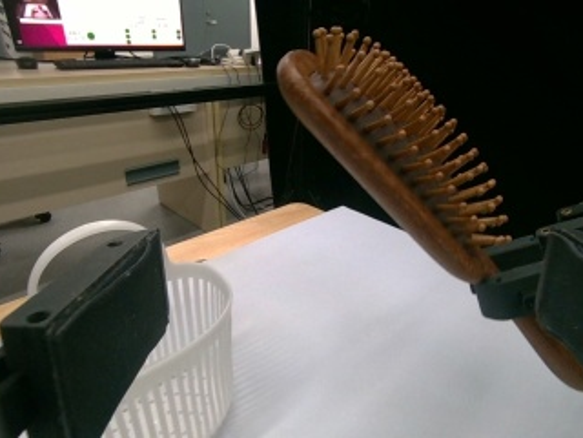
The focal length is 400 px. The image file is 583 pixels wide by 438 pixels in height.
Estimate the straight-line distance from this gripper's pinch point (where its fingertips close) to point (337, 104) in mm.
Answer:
60

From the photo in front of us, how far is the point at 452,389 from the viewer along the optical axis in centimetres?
31.2

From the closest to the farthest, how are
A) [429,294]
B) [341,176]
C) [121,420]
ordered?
[121,420], [429,294], [341,176]

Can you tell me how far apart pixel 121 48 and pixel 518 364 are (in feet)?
5.635

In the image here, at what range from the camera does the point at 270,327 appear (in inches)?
15.03

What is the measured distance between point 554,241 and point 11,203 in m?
1.500

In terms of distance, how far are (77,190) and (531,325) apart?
1466 mm

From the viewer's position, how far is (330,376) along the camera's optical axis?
32.7 cm

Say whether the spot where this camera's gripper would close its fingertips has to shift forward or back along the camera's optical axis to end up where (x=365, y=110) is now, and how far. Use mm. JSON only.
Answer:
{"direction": "forward", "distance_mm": 34}

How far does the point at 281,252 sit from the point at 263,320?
13.2cm

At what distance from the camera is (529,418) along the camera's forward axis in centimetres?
28.7

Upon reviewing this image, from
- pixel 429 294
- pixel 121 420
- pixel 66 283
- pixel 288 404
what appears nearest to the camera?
pixel 66 283

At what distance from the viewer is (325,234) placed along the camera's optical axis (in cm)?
55.9

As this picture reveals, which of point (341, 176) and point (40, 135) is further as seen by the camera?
point (341, 176)

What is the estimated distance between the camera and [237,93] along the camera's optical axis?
1.288 m

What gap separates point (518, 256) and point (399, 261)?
0.288m

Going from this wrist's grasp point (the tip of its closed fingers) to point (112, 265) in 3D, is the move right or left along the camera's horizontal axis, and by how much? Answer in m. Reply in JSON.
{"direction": "left", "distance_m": 0.048}

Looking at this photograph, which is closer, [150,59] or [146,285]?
[146,285]

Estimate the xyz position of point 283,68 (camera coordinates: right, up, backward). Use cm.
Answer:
(-0.3, 5.7, -15.0)

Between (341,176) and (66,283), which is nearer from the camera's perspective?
(66,283)

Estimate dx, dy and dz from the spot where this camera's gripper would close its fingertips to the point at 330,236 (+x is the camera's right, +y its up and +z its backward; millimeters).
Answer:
(41, -17, -438)

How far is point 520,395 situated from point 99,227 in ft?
1.117

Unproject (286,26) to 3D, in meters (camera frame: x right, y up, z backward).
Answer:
(-0.014, 0.648, -1.331)

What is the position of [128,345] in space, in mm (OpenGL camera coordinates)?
(-31, -24, -77)

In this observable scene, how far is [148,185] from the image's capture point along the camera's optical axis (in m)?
1.538

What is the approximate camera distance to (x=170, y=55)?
1697 millimetres

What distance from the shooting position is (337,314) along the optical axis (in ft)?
1.311
